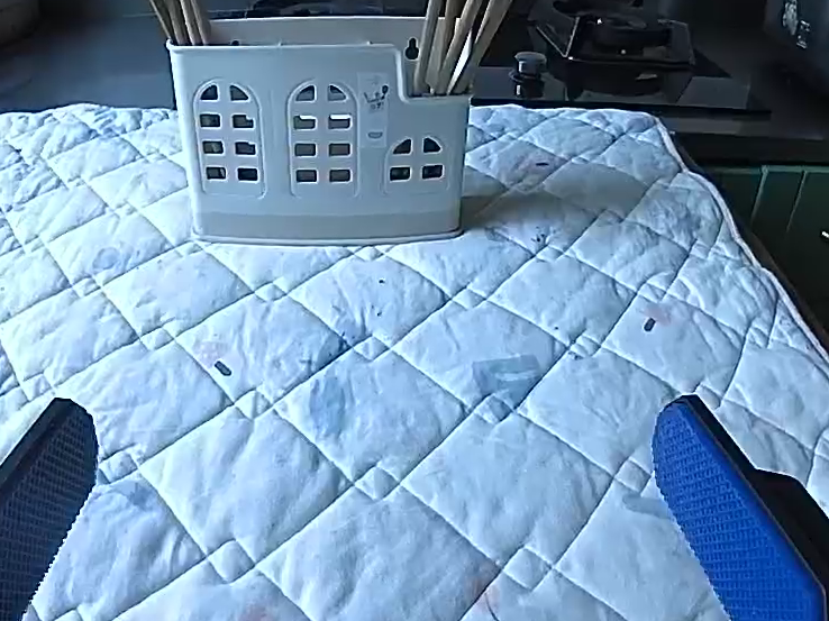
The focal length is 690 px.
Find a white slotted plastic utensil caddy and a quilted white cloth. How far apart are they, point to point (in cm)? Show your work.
White slotted plastic utensil caddy: pixel (306, 143), depth ≈ 44.4 cm
Quilted white cloth: pixel (374, 619), depth ≈ 24.1 cm
Difference in the image plane ≈ 21.0 cm
Depth difference = 44.4 - 24.1 = 20.3 cm
Total distance = sqrt(difference in the image plane^2 + depth difference^2) = sqrt(21.0^2 + 20.3^2) = 29.2 cm
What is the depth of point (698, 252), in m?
0.470
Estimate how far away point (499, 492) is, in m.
0.297
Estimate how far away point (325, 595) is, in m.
0.250
